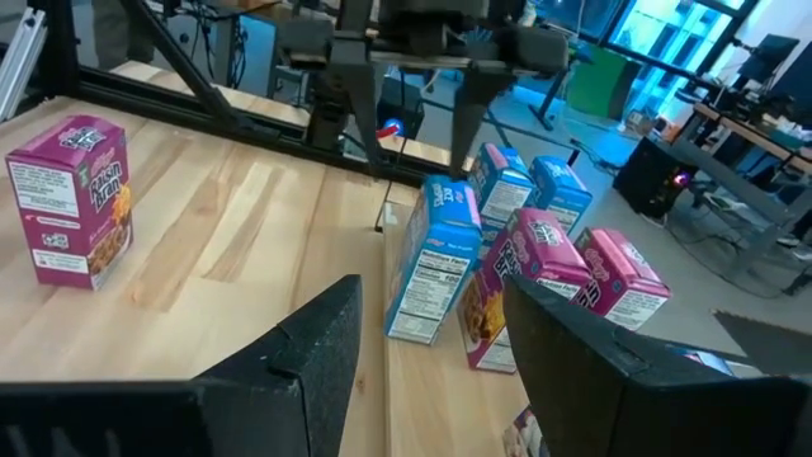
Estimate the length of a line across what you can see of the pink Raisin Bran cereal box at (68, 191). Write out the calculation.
Real span ~ 13.3 cm
Edges: (63, 121), (77, 286)
Apparent span = sqrt((77 - 63)**2 + (286 - 121)**2) = 166 px
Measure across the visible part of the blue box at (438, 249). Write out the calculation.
Real span ~ 13.6 cm
Edges: (411, 340), (459, 182)
Apparent span = sqrt((459 - 411)**2 + (340 - 182)**2) = 165 px
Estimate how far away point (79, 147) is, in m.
0.30
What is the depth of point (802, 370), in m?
2.06
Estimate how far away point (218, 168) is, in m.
0.55
